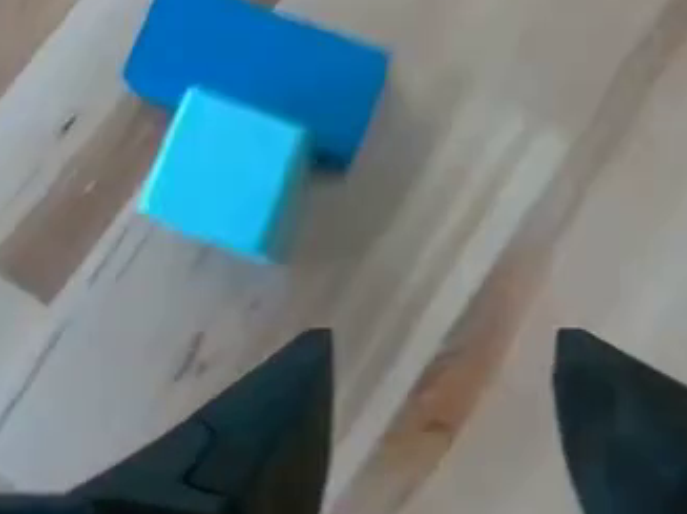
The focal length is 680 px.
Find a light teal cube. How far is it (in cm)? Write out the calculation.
Position in the image: (223, 175)
Opposite edges: (205, 241), (255, 108)
Span in pixels = √((255 - 205)² + (241 - 108)²) = 142 px
True span ≈ 3.1 cm
Depth = focal length × true span / span in pixels = 680 × 3.1 / 142 = 14.8 cm
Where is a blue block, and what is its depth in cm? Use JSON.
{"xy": [261, 55], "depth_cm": 16.8}
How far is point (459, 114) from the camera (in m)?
0.184
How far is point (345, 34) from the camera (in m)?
0.185
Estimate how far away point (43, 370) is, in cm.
17.0
